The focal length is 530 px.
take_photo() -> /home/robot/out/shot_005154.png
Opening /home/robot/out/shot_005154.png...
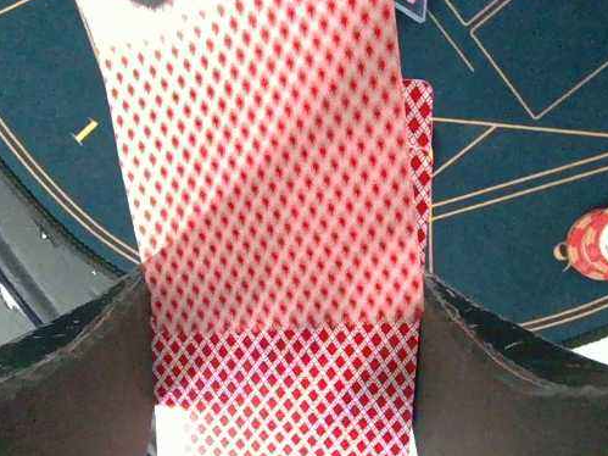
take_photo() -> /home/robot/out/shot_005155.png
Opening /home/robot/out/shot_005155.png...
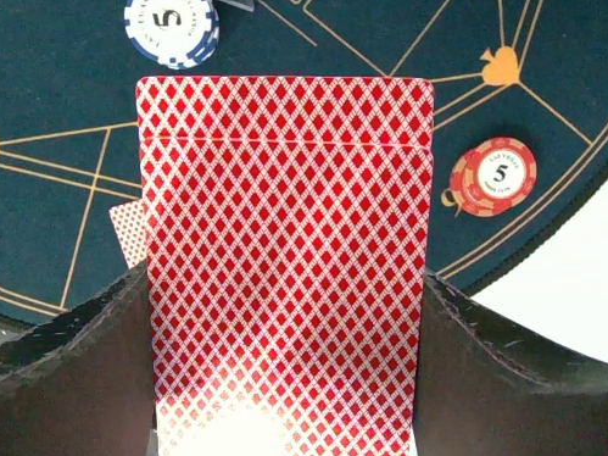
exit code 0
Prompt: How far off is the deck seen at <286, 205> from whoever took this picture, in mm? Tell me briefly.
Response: It's roughly 112 mm from the lens.

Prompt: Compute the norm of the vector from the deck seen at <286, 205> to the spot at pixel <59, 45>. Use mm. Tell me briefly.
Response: Approximately 218 mm.

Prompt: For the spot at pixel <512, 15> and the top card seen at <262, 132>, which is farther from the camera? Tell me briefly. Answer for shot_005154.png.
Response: The spot at pixel <512, 15> is further.

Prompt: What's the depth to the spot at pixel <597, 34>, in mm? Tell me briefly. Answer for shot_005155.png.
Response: 289 mm or so.

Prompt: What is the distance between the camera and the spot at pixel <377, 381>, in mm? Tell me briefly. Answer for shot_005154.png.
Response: The depth is 120 mm.

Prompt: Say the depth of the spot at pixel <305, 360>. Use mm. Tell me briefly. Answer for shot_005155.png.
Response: About 121 mm.

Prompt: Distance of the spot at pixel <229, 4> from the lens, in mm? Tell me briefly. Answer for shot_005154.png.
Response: Approximately 99 mm.

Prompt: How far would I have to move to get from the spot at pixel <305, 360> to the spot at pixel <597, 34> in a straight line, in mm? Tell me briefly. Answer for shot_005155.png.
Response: Estimated: 270 mm.

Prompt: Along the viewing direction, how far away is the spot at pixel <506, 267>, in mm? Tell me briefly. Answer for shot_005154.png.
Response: Maybe 305 mm.

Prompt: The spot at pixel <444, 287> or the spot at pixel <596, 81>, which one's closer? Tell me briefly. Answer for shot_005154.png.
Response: The spot at pixel <444, 287> is in front.

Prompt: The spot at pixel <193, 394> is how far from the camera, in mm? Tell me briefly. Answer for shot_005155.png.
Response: The camera is 126 mm from the spot at pixel <193, 394>.

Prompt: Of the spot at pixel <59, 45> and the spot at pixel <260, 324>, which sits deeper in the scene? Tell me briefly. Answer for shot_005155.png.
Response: That's the spot at pixel <59, 45>.

